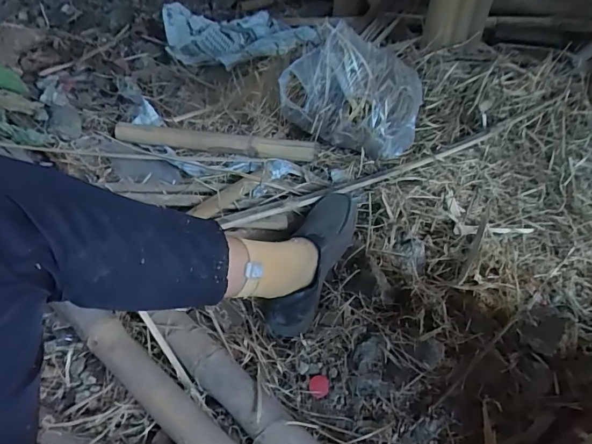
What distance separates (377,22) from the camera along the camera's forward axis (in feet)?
4.413

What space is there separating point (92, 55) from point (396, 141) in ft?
3.063

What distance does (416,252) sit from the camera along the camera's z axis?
782 millimetres

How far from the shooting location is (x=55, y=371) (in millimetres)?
579

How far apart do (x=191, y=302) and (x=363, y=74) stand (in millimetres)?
564

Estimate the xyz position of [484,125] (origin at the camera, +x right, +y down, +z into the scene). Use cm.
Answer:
(42.4, -21.7, 95.6)

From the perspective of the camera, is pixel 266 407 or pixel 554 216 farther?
pixel 554 216

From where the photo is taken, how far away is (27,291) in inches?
13.60

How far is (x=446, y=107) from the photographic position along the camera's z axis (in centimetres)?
102.0

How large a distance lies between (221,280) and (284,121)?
0.534 metres

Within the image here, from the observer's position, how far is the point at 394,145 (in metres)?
0.892

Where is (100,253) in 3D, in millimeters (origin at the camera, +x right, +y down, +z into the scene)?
(-196, 32, 426)

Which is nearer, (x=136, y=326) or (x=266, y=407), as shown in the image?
(x=266, y=407)

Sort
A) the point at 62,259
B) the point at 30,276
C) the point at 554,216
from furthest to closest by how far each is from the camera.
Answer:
the point at 554,216, the point at 62,259, the point at 30,276

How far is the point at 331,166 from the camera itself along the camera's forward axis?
89.7 cm

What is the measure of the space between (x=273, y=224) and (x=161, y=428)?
362mm

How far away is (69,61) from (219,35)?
43.4 centimetres

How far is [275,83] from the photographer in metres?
0.965

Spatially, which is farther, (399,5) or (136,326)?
(399,5)

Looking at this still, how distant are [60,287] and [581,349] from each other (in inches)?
28.17

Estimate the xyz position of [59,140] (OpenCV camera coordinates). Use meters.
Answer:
(-0.497, -0.172, 0.893)

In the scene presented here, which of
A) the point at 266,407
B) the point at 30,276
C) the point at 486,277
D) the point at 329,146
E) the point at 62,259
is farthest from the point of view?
the point at 329,146

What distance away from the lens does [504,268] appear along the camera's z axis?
0.752 m
